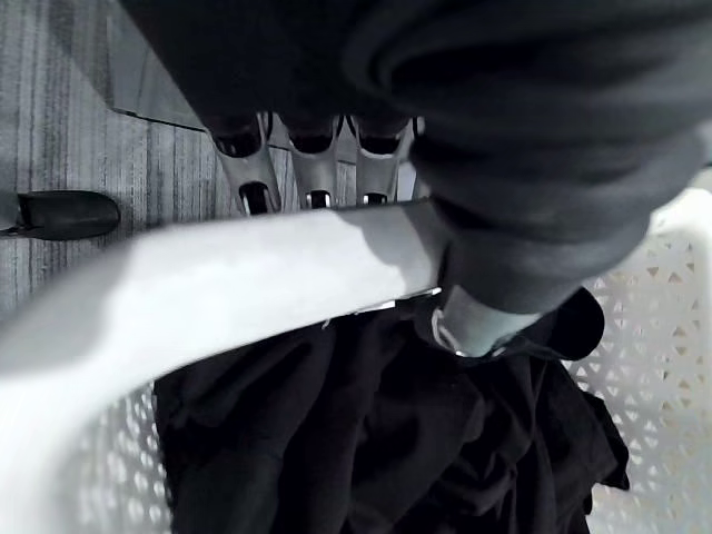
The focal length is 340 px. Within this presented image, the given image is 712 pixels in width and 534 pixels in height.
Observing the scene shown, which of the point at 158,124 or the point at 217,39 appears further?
the point at 158,124

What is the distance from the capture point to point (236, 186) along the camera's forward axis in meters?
0.131

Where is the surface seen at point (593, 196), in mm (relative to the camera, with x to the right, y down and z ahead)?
(36, -13, 53)

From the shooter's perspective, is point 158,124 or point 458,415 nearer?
point 458,415

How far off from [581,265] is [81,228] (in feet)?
2.012

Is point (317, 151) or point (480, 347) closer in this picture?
point (480, 347)

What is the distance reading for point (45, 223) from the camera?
44.3 cm

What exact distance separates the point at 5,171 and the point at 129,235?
16.9 centimetres

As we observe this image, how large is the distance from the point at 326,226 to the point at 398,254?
0.017 metres

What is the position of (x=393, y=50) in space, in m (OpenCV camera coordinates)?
(0.004, -0.034, 0.050)

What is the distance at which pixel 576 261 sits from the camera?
0.063 meters

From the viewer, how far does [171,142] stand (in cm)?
57.2

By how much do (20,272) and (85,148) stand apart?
0.204m

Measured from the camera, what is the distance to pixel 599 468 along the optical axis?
0.220 m

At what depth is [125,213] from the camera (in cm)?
54.7

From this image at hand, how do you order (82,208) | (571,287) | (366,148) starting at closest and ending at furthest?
(571,287)
(366,148)
(82,208)

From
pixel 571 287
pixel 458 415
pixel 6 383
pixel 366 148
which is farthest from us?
pixel 458 415

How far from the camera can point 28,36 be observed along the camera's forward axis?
0.461m

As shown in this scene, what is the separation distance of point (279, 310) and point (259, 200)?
0.080m

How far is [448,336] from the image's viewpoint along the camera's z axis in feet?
0.295

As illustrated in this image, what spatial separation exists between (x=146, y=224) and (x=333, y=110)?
0.610 metres

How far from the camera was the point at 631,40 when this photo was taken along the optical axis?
1.57 inches

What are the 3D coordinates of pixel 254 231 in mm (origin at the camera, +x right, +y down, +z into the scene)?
(-23, -10, 69)
